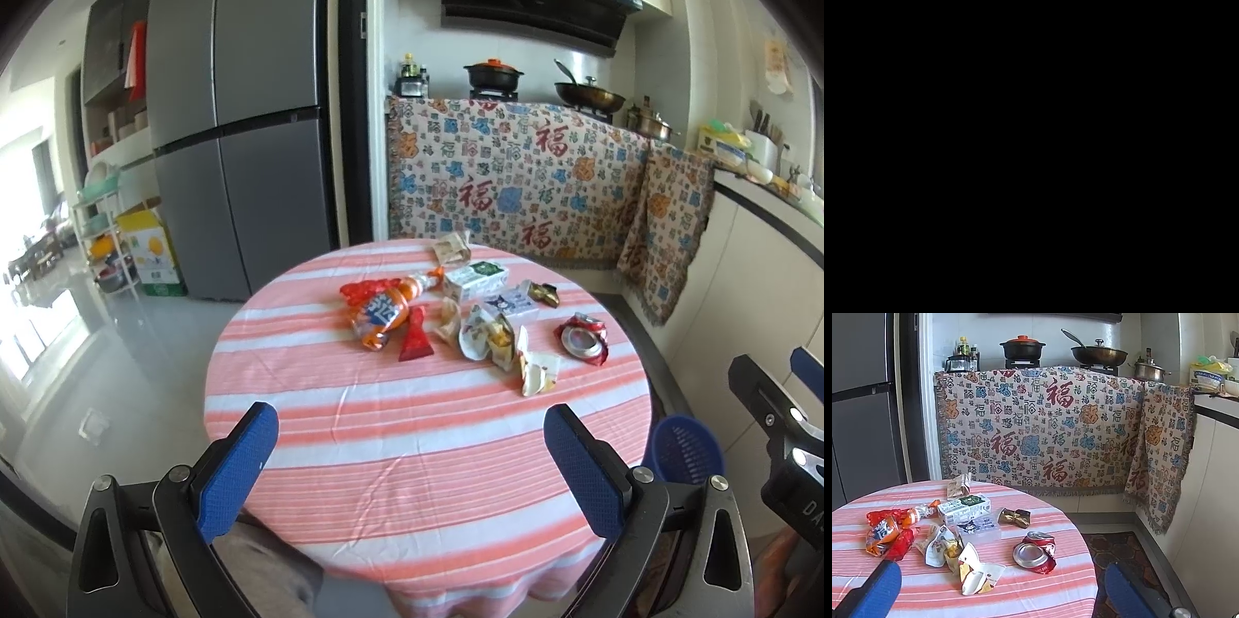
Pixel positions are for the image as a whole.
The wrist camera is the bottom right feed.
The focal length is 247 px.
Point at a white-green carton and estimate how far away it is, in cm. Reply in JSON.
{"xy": [964, 509], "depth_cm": 53.5}
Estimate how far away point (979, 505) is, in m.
0.556
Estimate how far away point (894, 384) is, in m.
0.920
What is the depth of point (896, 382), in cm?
90.9
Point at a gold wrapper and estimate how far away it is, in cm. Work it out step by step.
Pixel: (1015, 517)
Opposite edges: (1000, 514), (1030, 520)
Apparent size = √((1030 − 1000)² + (520 − 514)²) = 31 px
Actual size ≈ 6.9 cm
Depth = focal length × actual size / apparent size = 247 × 6.9 / 31 = 55.0 cm
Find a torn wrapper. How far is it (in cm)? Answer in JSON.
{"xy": [979, 576], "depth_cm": 39.1}
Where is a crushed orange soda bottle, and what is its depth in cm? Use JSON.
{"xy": [911, 517], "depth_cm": 51.4}
